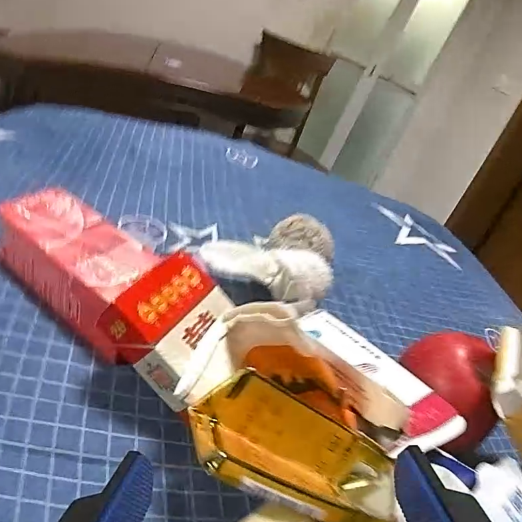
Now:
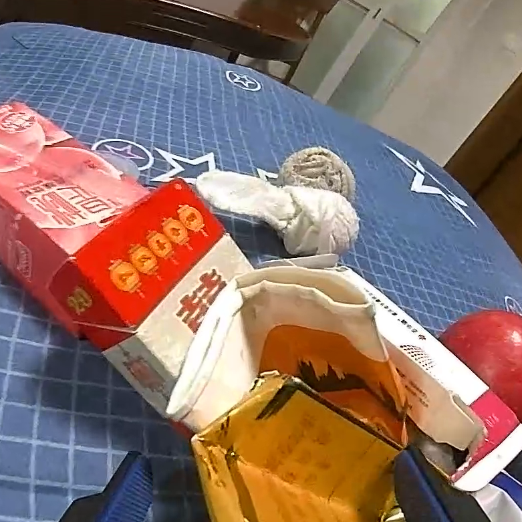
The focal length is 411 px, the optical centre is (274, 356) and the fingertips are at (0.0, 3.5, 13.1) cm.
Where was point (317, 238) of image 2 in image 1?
[296, 289]
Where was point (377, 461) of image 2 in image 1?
[323, 435]
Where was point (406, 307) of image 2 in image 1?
[375, 339]
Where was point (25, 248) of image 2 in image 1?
[76, 299]
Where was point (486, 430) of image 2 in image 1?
[420, 417]
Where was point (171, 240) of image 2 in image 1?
[178, 291]
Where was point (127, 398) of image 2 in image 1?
[150, 404]
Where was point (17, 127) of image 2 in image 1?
[62, 211]
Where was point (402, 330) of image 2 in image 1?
[361, 353]
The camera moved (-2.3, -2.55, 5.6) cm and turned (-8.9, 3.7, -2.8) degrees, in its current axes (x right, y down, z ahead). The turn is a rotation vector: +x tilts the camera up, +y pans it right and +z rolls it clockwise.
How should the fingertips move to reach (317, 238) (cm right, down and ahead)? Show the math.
Match in image 1: (296, 289)
Lens distortion: small
Without the rotation = (296, 289) rotated by (8.9, -3.7, 2.8) degrees = (275, 222)
Parallax in x = 275 - 317 = -42 px
Pixels from centre = 275 - 274 = 1 px
Depth = (focal length · move right - pixels from centre · move ahead) / parallax = (411 · (-2.3) - 1 · 5.6) / (-42) = (-945.3 - 5.6) / (-42) = -950.9 / (-42) = 22.6 cm
Right of the camera ≈ 2.5 cm
Down from the camera ≈ -6.7 cm
Offset = (right, down, depth) - fingertips = (2.5, -6.7, 22.6) - (0.0, 3.5, 13.1) = (2.5, -10.2, 9.5) cm
Would the fingertips close on that exact spot? no
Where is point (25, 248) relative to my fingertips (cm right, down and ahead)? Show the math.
Match in image 1: (76, 299)
Lens distortion: too large to triangulate
Estimated depth ≈ 12.6 cm
Right of the camera ≈ -9.0 cm
Down from the camera ≈ -3.9 cm
Offset = (right, down, depth) - fingertips = (-9.0, -3.9, 12.6) - (0.0, 3.5, 13.1) = (-9.0, -7.4, -0.5) cm
Would the fingertips close on that exact spot? no
